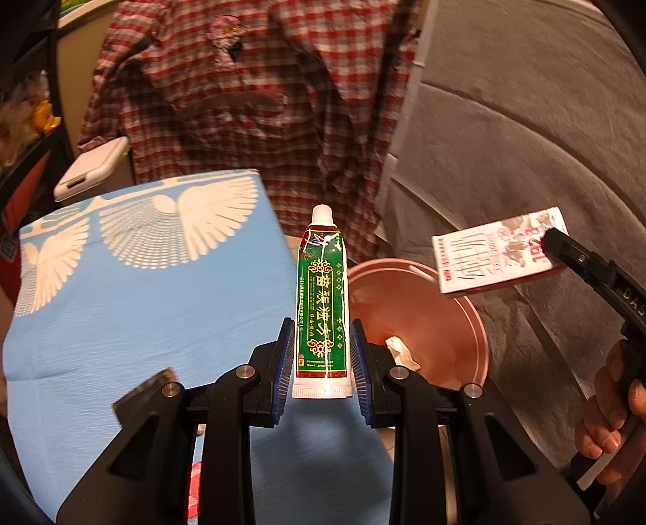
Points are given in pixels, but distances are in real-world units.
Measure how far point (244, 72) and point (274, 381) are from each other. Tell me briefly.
That's roughly 602 millimeters.

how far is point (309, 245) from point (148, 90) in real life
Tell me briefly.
The distance is about 687 millimeters.

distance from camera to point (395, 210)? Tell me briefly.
Depth: 452 millimeters.

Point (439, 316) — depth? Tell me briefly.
Somewhere near 382 millimeters.

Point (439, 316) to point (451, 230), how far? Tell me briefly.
Best guess: 144 millimeters.

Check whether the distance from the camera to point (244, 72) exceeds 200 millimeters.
yep

